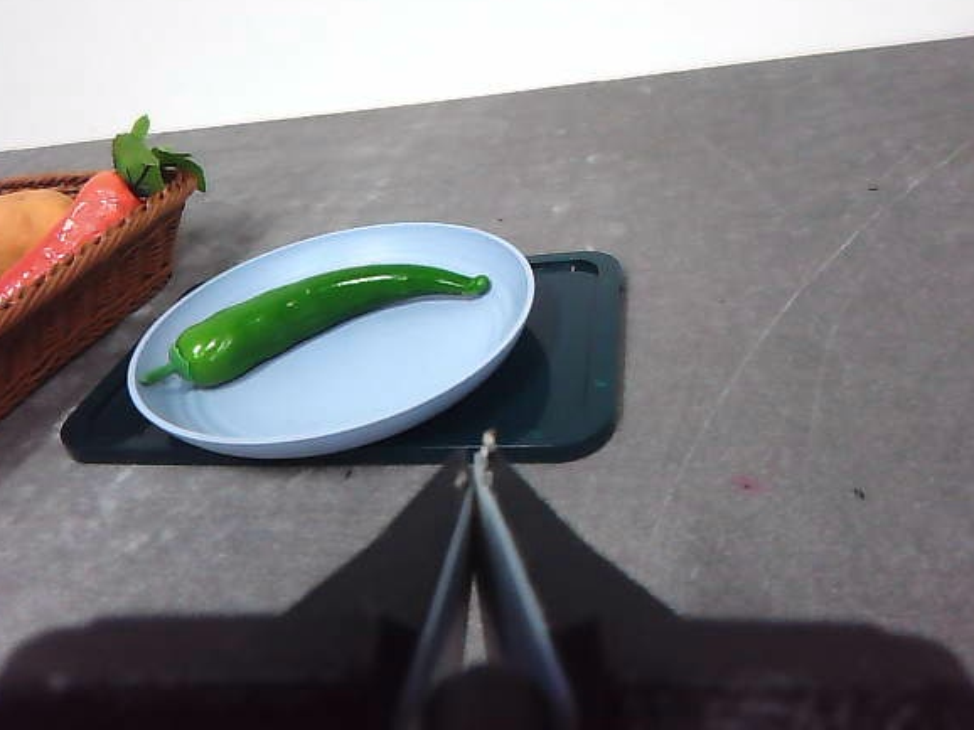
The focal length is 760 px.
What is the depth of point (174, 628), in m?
0.06
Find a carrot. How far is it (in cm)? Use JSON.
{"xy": [112, 194], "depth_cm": 46.6}
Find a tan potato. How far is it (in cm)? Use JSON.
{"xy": [2, 225], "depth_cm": 47.3}
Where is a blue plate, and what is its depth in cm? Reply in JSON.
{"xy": [373, 376], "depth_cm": 36.4}
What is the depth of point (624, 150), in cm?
56.6
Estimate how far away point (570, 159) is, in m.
0.57
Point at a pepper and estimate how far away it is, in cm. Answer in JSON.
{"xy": [250, 332], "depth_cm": 37.3}
